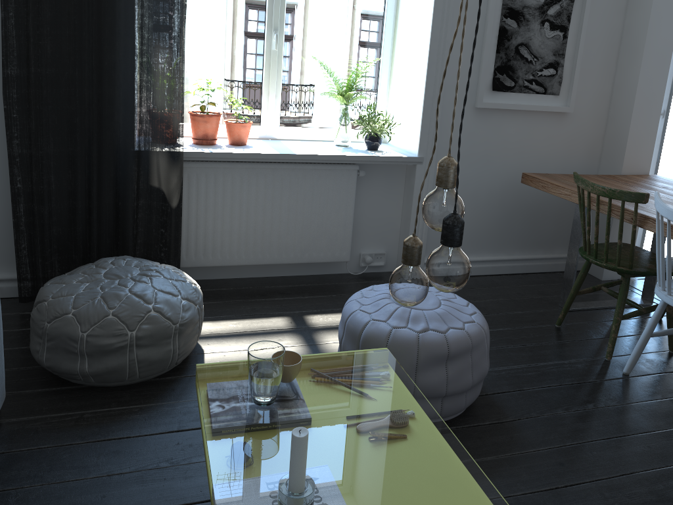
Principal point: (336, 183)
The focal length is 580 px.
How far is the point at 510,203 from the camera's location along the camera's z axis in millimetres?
3704

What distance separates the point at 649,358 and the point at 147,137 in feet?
8.72

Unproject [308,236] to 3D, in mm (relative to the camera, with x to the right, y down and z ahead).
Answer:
(-162, 307, 3363)

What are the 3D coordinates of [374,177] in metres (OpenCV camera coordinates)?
(0.23, -0.03, 3.50)

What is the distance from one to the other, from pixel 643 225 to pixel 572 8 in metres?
1.56

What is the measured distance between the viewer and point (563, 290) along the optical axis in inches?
130

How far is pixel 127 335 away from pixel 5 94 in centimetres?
129

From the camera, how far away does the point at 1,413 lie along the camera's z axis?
202cm

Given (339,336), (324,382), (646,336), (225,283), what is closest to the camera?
(339,336)

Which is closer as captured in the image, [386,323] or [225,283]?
[386,323]

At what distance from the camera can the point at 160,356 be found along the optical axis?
221 centimetres

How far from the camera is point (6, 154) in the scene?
2777 millimetres

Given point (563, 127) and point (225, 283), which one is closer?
point (225, 283)

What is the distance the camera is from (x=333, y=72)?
366cm

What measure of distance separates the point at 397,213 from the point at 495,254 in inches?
28.4

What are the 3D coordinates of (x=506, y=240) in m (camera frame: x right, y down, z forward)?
(1.10, 0.37, 3.76)

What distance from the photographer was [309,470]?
9.90m

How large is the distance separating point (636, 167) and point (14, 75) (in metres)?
3.55

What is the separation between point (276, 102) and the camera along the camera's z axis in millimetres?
3587

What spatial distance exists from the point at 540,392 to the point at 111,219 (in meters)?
2.14

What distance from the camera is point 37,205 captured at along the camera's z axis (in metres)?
2.70

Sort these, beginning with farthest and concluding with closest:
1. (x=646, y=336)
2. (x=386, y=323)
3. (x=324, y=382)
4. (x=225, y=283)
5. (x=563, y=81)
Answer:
(x=324, y=382) > (x=563, y=81) > (x=225, y=283) > (x=646, y=336) > (x=386, y=323)

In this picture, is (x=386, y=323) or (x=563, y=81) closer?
(x=386, y=323)
